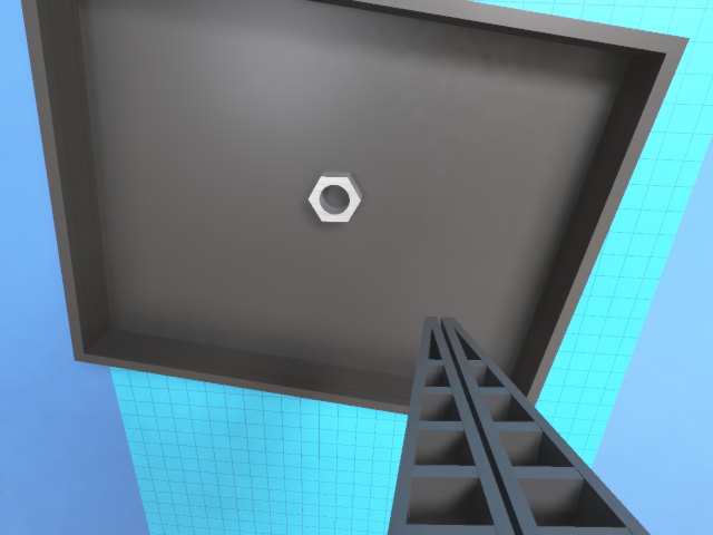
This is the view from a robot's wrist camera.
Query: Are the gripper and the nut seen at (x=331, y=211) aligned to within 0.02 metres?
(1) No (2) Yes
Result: (1) No
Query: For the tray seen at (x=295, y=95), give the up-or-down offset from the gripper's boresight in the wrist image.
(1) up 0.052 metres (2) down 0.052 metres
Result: (1) up 0.052 metres
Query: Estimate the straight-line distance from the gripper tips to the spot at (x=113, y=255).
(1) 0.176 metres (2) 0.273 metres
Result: (1) 0.176 metres
